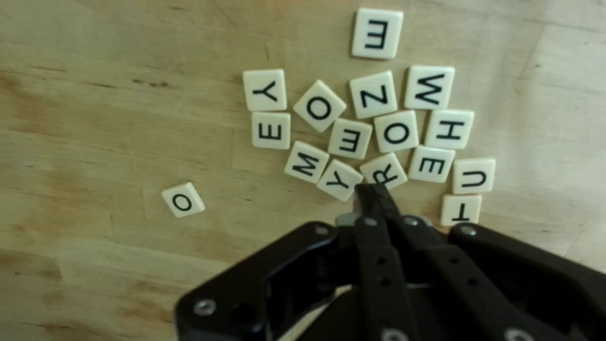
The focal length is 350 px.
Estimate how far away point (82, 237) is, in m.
0.222
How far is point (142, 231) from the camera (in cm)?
21.5
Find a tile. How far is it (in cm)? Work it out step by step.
Position in the image: (318, 107)
Edge pixels: (305, 121), (333, 92)
Size in the image = √((333 - 305)² + (121 - 92)²) = 40 px
Real size ≈ 1.9 cm
Distance from the camera = focal length · real size / size in the image = 350 · 1.9 / 40 = 16.6 cm
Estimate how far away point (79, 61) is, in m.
0.166
